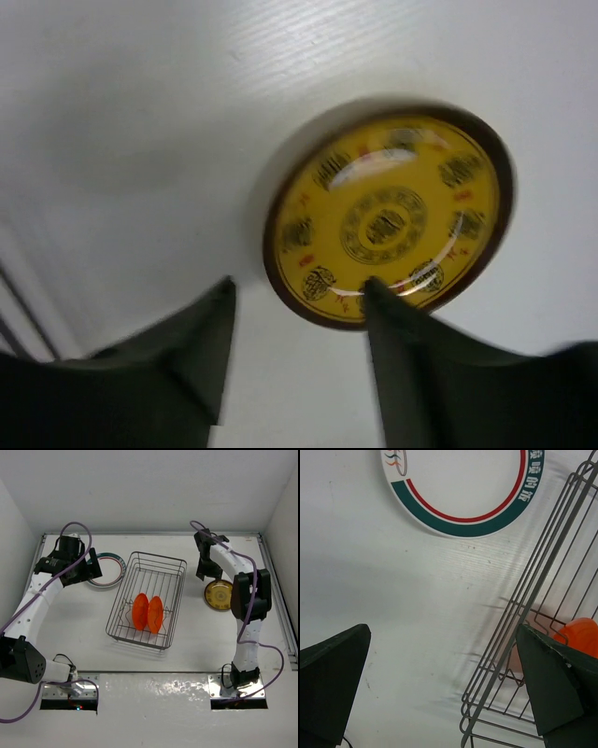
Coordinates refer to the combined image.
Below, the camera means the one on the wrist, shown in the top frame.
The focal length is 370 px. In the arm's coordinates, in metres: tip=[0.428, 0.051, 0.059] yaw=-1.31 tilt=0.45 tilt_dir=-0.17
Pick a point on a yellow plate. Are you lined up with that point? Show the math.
Yellow plate: at (389, 219)
Going straight down, the gripper lands at: (279, 229)
Error right in the picture: about 0.062 m
Error up in the picture: about 0.000 m
Picture right, in the arm's axes = (cos(yaw), sin(yaw)) = (cos(-1.31), sin(-1.31)) = (0.258, -0.966)
Picture up, in the arm's axes = (-sin(yaw), cos(yaw)) = (0.966, 0.258)
Move = error right * picture right + error up * picture up = 0.062 * (0.258, -0.966) + 0.000 * (0.966, 0.258) = (0.016, -0.060) m
Target = tip + move = (0.428, 0.051) + (0.016, -0.060) = (0.444, -0.009) m
Distance to move = sqrt(0.016^2 + (-0.060)^2) = 0.062 m
Lined up (within 0.02 m)? 0.062 >= 0.02, so no
